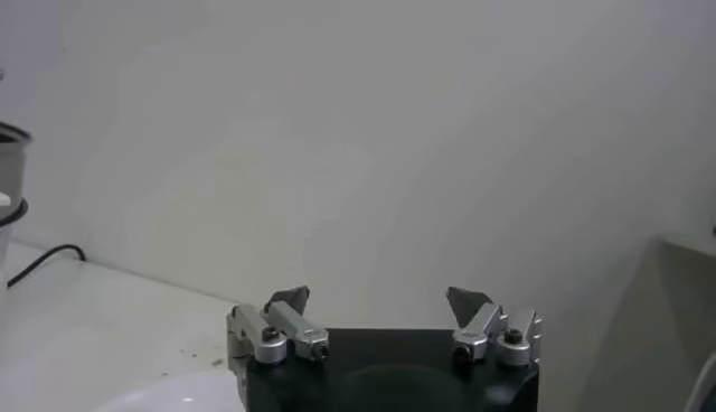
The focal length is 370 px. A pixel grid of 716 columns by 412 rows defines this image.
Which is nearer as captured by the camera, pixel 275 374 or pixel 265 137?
pixel 275 374

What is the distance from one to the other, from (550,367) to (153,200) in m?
0.653

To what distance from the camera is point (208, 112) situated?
546 mm

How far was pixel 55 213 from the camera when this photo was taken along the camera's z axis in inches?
23.28

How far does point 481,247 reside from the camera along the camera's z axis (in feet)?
1.699

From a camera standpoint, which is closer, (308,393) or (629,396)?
(308,393)

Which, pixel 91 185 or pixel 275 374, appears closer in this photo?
pixel 275 374

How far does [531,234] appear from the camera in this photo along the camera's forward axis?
50.7 centimetres

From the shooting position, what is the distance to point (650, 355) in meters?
0.518

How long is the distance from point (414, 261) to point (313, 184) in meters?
0.184

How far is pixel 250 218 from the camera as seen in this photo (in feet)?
1.805

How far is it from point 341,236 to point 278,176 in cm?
12.9

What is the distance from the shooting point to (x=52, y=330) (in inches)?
16.82

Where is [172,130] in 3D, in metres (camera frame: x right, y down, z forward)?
(-0.290, -0.118, 0.558)

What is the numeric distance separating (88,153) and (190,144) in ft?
0.565

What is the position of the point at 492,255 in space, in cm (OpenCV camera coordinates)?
(18.5, 6.8, 51.8)

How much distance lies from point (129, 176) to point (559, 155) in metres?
0.633

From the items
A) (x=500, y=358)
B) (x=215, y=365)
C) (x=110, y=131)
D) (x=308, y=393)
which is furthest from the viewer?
(x=110, y=131)

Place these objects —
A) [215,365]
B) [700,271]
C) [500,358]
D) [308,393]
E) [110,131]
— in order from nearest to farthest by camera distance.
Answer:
1. [308,393]
2. [500,358]
3. [215,365]
4. [700,271]
5. [110,131]

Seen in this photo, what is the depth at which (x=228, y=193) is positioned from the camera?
1.805ft

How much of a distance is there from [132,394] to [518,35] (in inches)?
22.98

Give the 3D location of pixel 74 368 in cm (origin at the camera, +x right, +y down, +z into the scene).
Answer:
(-30.2, 16.9, 38.2)

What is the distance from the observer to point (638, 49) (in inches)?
17.84
